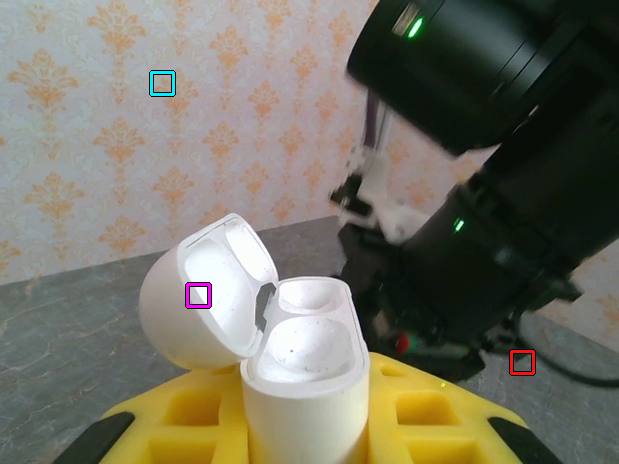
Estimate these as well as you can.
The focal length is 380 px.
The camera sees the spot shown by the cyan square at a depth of 46.4 cm.
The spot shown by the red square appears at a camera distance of 45.1 cm.
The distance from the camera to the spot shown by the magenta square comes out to 5.4 cm.
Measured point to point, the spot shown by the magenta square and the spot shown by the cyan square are 48.0 cm apart.
